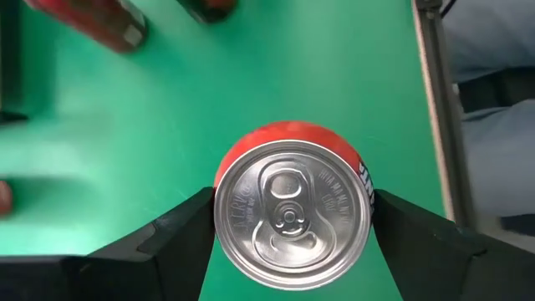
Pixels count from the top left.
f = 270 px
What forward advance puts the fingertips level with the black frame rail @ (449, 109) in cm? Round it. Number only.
17
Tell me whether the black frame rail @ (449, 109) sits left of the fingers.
no
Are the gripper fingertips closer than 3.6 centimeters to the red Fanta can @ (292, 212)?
yes
